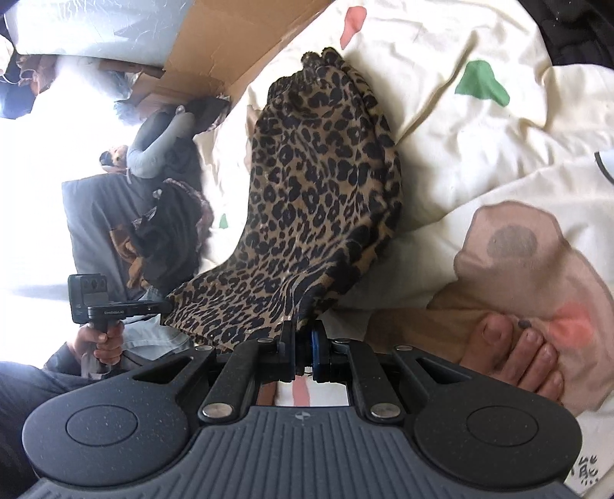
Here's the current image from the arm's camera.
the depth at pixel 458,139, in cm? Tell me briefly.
Somewhere near 18.2 cm.
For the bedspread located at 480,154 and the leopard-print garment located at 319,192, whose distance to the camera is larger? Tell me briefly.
The leopard-print garment.
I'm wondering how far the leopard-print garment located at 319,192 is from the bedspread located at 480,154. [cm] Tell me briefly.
I get 17.8 cm.
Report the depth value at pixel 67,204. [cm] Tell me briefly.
Depth: 75.2 cm.
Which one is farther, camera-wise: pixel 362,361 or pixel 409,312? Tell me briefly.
Pixel 409,312 is further away.
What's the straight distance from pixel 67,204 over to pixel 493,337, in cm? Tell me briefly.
About 119.0 cm, straight-line.
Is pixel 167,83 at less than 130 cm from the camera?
yep
